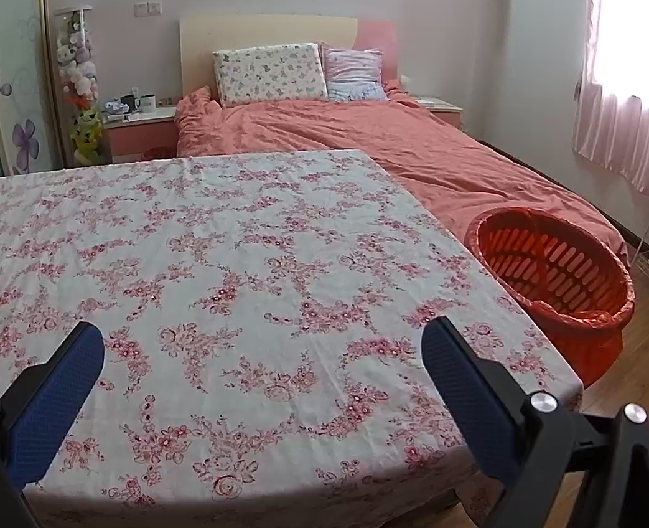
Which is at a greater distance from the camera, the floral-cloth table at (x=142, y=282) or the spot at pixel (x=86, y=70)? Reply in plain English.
Of the floral-cloth table at (x=142, y=282) and the spot at pixel (x=86, y=70), the more distant from the viewpoint is the spot at pixel (x=86, y=70).
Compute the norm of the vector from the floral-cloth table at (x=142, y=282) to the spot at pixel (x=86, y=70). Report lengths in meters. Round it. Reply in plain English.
Measured point to point, the floral-cloth table at (x=142, y=282) and the spot at pixel (x=86, y=70) are 2.17 meters apart.
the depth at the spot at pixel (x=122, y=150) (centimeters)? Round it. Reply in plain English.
Along the camera's viewing axis, the spot at pixel (x=122, y=150) is 193 centimeters out.
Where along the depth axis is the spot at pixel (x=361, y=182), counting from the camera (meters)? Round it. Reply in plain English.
The distance from the camera to the spot at pixel (x=361, y=182) is 0.60 meters.
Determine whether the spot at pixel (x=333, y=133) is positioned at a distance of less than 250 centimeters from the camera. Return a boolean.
true
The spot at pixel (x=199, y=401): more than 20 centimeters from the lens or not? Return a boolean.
true
